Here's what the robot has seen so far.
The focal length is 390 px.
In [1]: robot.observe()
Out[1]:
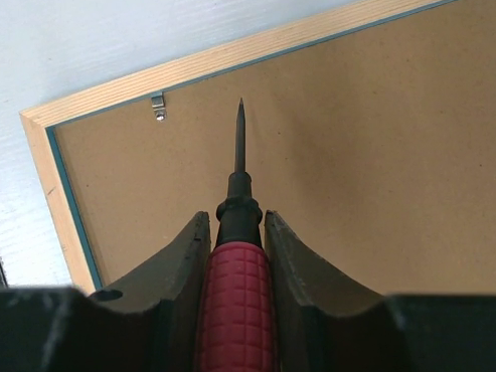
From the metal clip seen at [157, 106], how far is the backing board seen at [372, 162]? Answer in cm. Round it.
14 cm

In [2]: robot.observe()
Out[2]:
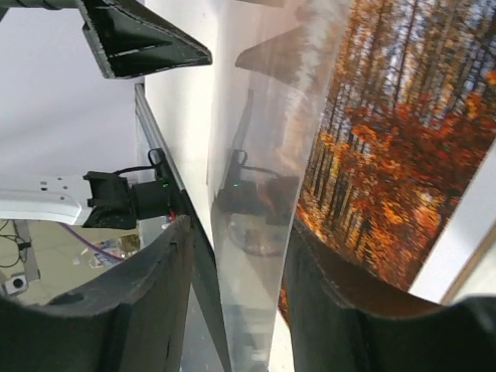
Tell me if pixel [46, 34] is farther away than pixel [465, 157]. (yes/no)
Yes.

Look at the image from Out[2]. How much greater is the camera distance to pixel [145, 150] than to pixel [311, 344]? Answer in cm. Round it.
I'd say 73 cm.

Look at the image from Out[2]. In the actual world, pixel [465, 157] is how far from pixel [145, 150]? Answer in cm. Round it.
That's roughly 73 cm.

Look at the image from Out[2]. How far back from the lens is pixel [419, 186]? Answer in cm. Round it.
Approximately 19 cm.

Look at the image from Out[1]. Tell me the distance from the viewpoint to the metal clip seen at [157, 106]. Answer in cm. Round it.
It's about 25 cm away.

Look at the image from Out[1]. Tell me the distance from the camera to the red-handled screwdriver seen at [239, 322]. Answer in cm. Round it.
I'd say 10 cm.

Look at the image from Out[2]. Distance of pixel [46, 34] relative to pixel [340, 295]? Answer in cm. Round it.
Straight line: 82 cm.

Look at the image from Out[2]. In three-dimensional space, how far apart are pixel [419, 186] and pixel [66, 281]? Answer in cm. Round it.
Estimated: 117 cm.

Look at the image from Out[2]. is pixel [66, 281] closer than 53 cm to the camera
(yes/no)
No.

